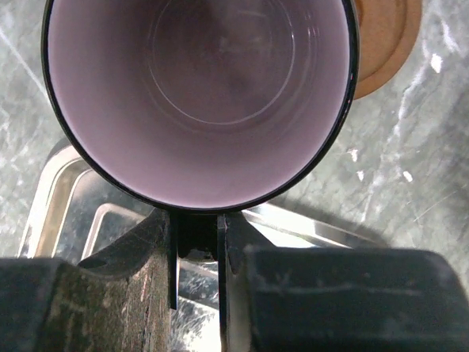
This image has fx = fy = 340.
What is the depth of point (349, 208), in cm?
23.6
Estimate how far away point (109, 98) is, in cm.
12.2
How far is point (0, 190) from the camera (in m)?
0.24
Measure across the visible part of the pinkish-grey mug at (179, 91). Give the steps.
Physical size ≈ 8.9 cm
Opposite edges: (48, 91), (352, 91)
Size in pixels = 352 - 48 = 304 px
